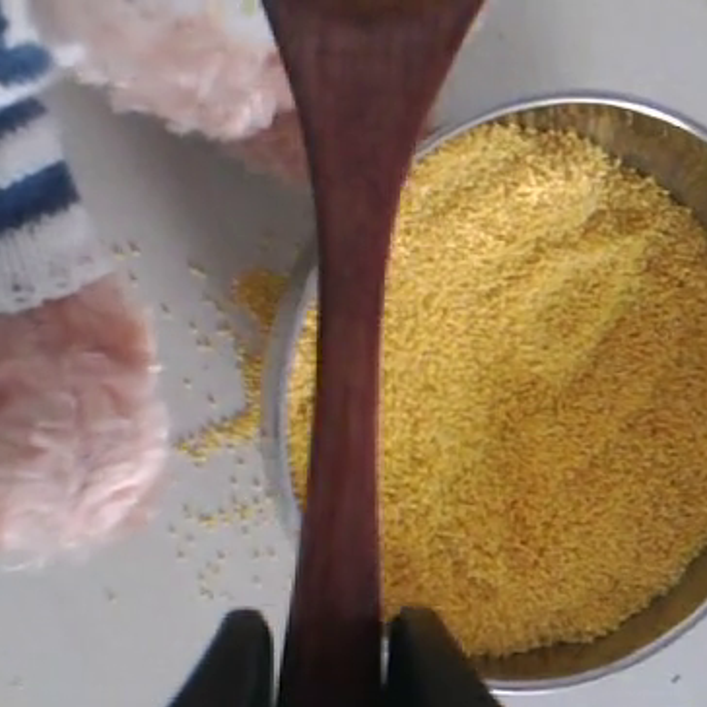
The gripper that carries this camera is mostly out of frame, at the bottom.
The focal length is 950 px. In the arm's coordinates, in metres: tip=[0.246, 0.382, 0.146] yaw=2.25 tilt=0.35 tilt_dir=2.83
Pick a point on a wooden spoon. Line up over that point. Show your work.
Wooden spoon: pixel (366, 59)
Spot straight below the gripper: (329, 679)
Offset right in the picture ≈ 0.001 m
Offset up in the picture ≈ 0.073 m
Picture right, in the arm's axes = (cos(yaw), sin(yaw)) = (cos(2.25), sin(2.25)) = (-0.628, 0.778)
Picture up, in the arm's axes = (-sin(yaw), cos(yaw)) = (-0.778, -0.628)
Move = offset right × picture right + offset up × picture up = 0.001 × (-0.628, 0.778) + 0.073 × (-0.778, -0.628) = (-0.057, -0.045) m
New position = tip + move = (0.246, 0.382) + (-0.057, -0.045) = (0.189, 0.337) m
Length of the move = √((-0.057)² + (-0.045)²) = 0.073 m
Lined up before moving (within 0.02 m)? 0.073 ≥ 0.02, so no
